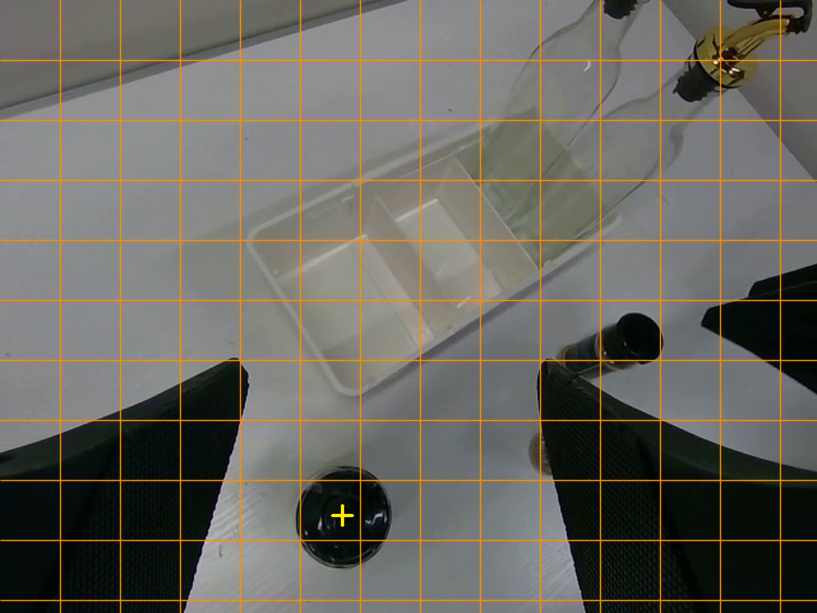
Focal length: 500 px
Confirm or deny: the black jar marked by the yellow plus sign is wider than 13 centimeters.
no
